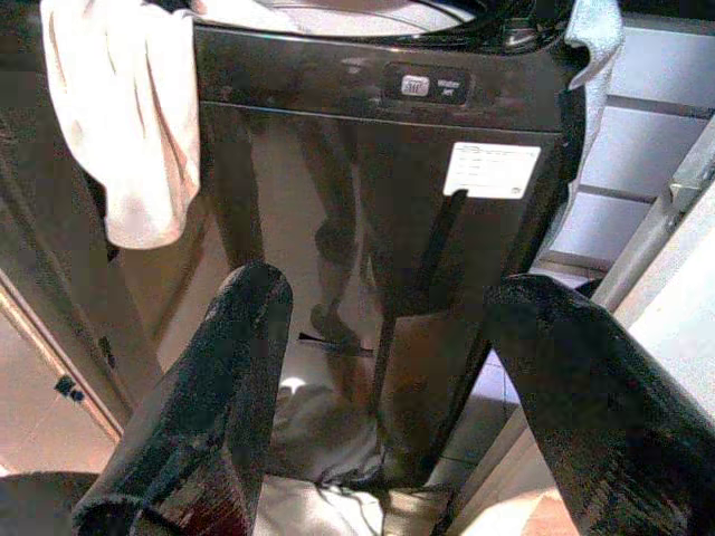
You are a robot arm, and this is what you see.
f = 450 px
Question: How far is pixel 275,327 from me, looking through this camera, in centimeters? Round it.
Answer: 9 centimeters

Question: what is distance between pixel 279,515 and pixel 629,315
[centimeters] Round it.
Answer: 71 centimeters

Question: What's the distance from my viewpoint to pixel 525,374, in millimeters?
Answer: 89 millimeters

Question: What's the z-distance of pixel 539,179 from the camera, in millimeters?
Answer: 356 millimeters

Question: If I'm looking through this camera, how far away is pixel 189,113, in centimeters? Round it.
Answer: 35 centimeters

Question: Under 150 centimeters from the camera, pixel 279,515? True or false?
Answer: true

